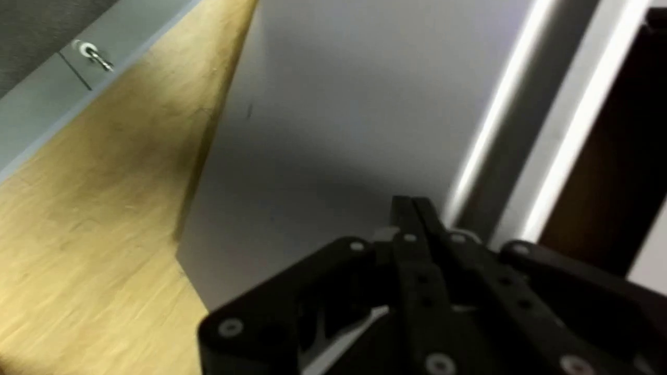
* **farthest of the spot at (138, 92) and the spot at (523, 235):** the spot at (138, 92)
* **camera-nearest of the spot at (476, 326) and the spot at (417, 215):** the spot at (476, 326)
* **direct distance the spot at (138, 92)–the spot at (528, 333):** 40 cm
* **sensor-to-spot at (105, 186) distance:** 39 cm
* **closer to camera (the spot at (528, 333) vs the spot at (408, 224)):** the spot at (528, 333)
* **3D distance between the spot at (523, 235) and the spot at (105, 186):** 39 cm
